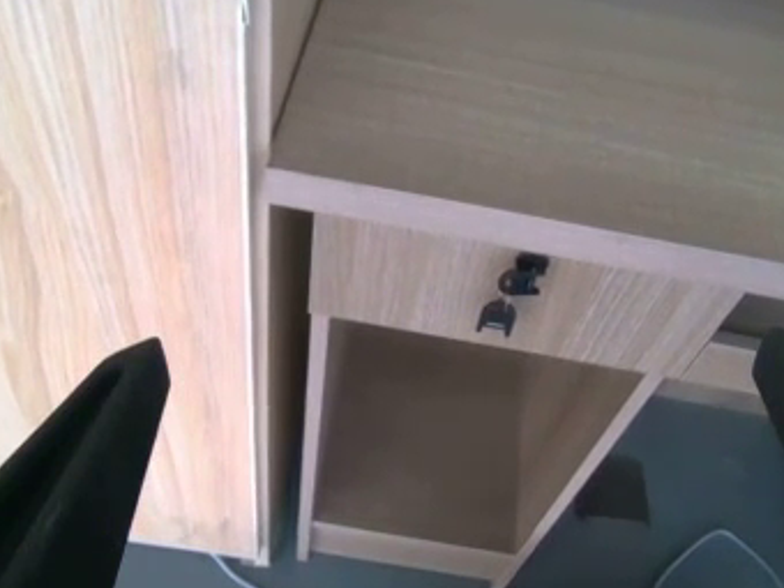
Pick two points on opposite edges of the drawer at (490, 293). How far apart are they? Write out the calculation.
True size ≈ 28.8 cm
Opposite edges: (311, 263), (713, 332)
Apparent size = √((713 - 311)² + (332 - 263)²) = 408 px
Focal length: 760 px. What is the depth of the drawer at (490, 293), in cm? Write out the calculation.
Depth = focal length × true size / apparent size = 760 × 28.8 / 408 = 53.6 cm
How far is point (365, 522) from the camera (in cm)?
95.7
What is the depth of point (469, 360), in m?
1.111
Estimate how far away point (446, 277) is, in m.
0.519
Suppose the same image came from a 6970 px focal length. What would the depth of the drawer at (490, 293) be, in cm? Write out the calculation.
Depth = focal length × true size / apparent size = 6970 × 28.8 / 408 = 492.0 cm
